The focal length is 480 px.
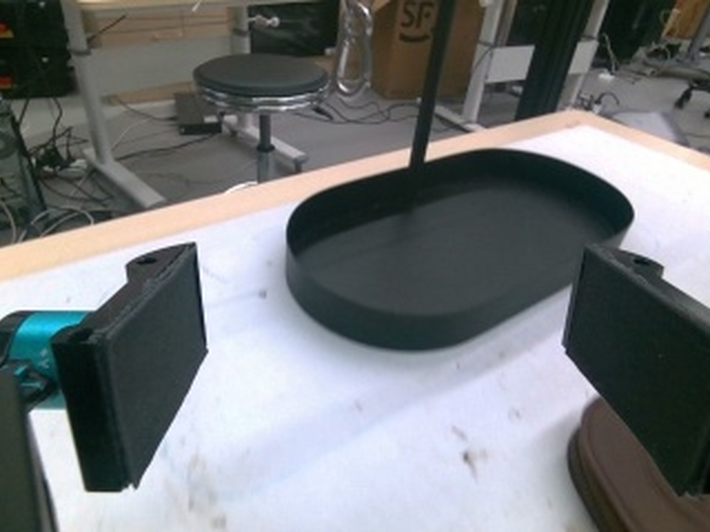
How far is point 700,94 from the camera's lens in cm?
325.3

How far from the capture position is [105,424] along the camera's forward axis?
6.8cm

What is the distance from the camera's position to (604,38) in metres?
3.431

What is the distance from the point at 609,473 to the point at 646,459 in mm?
20

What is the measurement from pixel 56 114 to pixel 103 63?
71.1 centimetres

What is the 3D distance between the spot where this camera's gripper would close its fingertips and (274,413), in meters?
0.146

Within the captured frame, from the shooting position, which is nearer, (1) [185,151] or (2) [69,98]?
(1) [185,151]

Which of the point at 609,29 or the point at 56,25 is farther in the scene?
the point at 609,29

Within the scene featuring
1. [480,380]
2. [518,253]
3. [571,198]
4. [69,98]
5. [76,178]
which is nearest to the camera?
[480,380]

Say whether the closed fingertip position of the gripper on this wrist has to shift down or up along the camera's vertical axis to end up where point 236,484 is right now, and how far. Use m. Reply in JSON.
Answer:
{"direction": "down", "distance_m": 0.087}

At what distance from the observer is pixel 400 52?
244.2cm

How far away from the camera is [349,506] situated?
20.1cm

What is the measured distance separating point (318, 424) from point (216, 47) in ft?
5.747

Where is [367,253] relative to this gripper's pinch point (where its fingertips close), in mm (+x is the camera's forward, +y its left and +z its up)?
(236, -2, 15)

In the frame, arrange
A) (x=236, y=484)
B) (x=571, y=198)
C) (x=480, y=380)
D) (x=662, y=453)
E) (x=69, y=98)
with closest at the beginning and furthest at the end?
(x=662, y=453) → (x=236, y=484) → (x=480, y=380) → (x=571, y=198) → (x=69, y=98)

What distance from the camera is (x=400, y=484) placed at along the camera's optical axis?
0.211 meters

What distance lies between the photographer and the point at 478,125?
234.0 cm

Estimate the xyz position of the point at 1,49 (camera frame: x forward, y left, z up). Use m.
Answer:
(1.944, 1.482, 0.907)

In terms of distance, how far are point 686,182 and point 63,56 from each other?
2410 millimetres

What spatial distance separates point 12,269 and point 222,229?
0.456 feet

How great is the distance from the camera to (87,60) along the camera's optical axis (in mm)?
1404

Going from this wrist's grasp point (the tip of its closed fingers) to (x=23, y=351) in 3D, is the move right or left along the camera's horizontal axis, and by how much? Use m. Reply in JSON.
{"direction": "left", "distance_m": 0.059}

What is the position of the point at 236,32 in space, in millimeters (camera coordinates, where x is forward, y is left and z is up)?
(1666, 417, 823)

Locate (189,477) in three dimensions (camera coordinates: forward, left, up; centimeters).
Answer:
(20.3, 7.1, -9.1)

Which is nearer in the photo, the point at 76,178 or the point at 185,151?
the point at 76,178

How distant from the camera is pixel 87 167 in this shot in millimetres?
1645

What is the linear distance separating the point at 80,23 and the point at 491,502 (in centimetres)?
162.0
